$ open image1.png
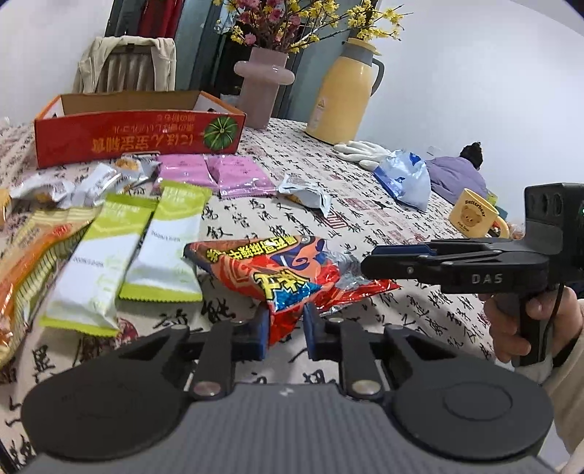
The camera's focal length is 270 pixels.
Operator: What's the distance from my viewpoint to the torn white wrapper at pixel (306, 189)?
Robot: roughly 33.7 centimetres
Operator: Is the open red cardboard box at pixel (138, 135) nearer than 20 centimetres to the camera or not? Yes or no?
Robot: no
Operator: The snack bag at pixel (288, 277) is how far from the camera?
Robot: roughly 16.3 centimetres
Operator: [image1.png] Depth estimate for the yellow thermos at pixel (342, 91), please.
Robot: roughly 61.5 centimetres
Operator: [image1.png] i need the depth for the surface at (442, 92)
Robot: roughly 203.8 centimetres
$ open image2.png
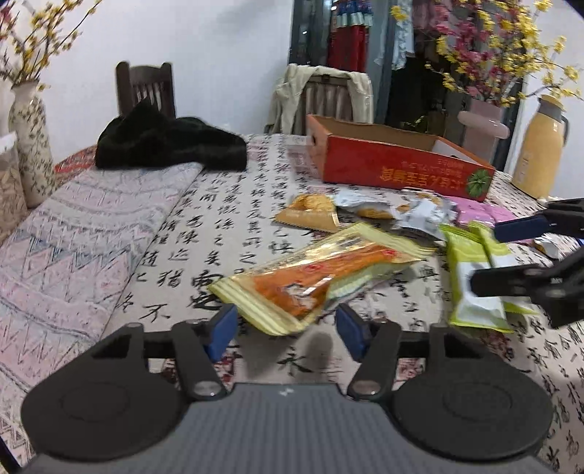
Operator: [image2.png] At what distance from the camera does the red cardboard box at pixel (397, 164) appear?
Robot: roughly 37.1 centimetres
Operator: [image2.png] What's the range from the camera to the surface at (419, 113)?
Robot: roughly 325.3 centimetres
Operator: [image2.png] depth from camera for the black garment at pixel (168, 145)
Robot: roughly 37.7 centimetres
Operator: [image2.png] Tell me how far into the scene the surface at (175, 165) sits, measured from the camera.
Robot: roughly 37.2 centimetres
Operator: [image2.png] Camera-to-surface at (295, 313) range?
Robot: roughly 15.8 centimetres
